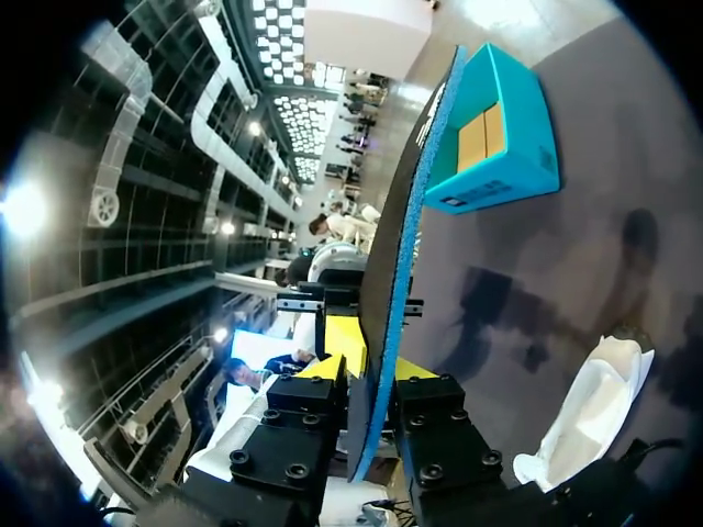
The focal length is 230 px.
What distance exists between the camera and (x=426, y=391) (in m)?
0.073

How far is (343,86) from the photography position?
17.473ft

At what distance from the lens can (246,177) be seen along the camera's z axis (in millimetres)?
5902

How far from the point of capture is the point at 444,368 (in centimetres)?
54.8

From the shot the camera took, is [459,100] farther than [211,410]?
No

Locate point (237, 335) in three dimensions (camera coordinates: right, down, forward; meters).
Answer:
(-1.179, 0.596, 1.818)

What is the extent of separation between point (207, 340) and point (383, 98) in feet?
28.803

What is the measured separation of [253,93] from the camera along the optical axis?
508.7 centimetres

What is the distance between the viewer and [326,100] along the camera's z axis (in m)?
5.847

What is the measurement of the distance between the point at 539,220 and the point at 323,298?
38.1 centimetres

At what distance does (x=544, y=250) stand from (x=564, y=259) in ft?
0.154

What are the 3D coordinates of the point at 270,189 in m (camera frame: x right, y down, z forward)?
(-3.296, -2.765, 7.104)

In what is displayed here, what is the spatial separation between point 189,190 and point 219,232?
68.29 inches

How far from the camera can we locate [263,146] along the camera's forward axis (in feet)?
21.166

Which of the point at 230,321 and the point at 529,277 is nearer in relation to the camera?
the point at 529,277

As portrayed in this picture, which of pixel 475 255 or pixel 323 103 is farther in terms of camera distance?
pixel 323 103

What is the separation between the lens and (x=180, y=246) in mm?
4267

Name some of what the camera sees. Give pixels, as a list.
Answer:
- insole (401, 243)
